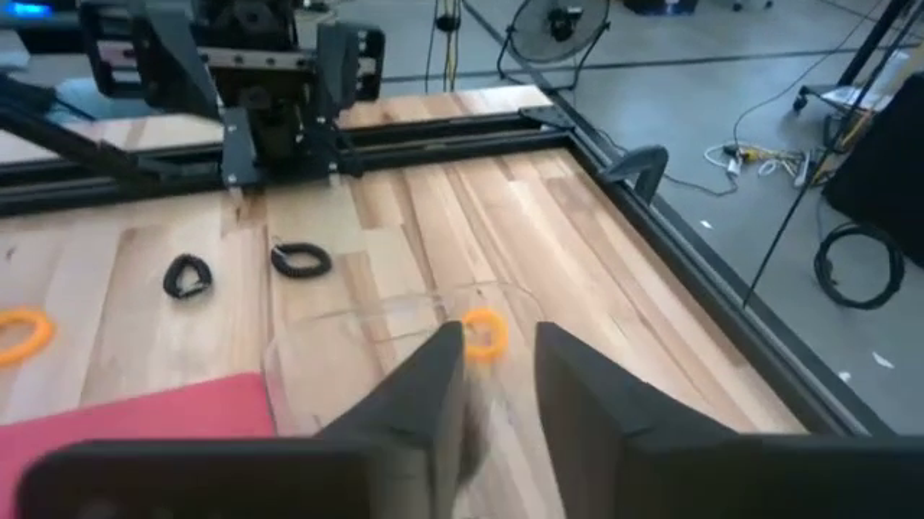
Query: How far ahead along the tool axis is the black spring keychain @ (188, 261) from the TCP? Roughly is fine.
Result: 31 cm more.
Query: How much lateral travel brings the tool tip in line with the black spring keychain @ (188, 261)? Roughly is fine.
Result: Best guess: 26 cm to the left.
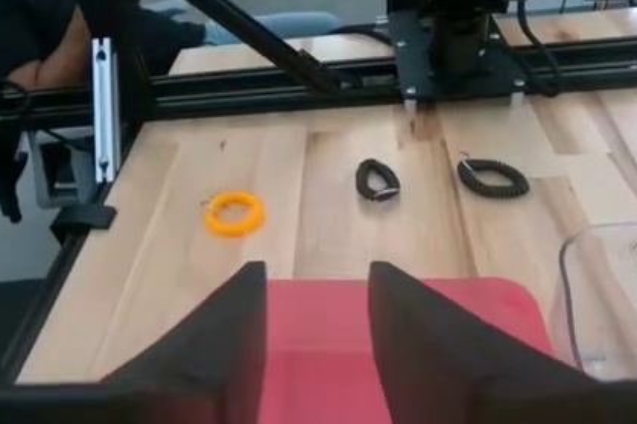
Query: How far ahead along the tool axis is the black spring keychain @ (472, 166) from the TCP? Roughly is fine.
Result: 33 cm more.
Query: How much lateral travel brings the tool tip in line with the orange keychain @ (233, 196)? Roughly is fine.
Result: Best guess: 5 cm to the left.
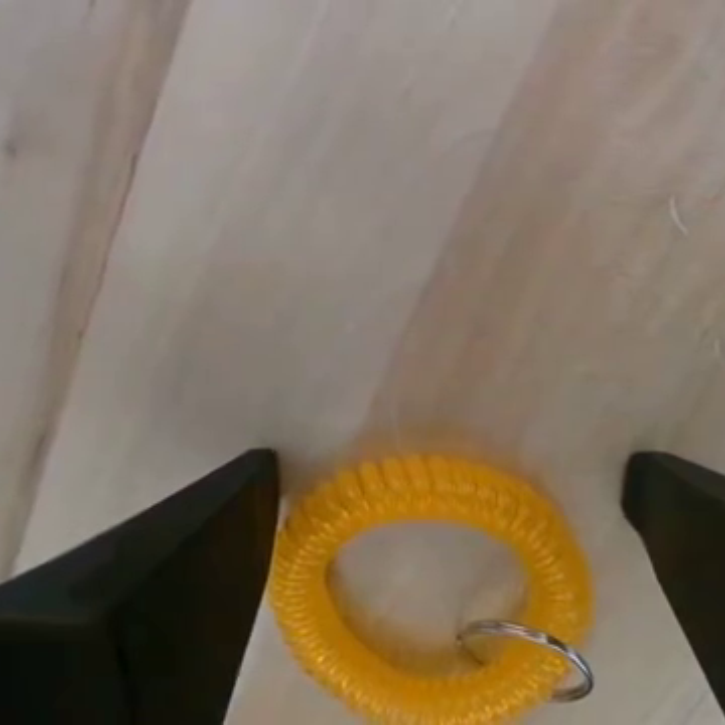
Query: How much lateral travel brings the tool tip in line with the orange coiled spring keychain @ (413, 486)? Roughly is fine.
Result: Best guess: 1 cm to the left.
